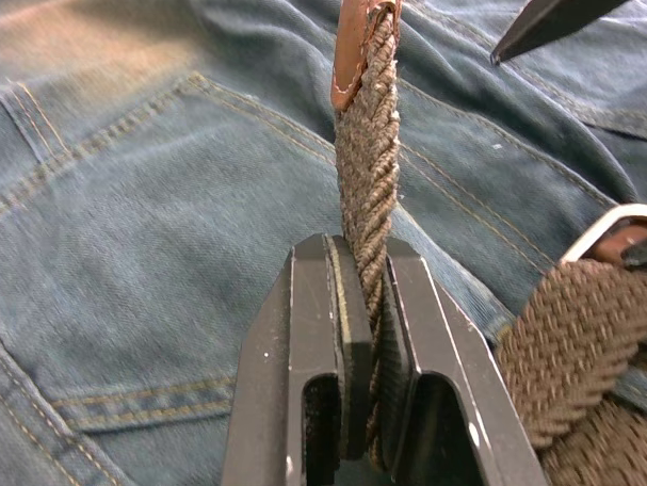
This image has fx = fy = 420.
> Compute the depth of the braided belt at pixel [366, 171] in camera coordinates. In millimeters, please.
Approx. 75 mm.
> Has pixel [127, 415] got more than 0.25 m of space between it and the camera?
No.
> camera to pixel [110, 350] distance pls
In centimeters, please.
Approx. 14.6 cm.
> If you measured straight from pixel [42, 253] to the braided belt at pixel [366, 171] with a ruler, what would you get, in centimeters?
Approx. 15.7 cm.
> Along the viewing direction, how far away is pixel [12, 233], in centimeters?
Approx. 18.0 cm.
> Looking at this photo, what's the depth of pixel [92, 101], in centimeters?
Approx. 23.7 cm.
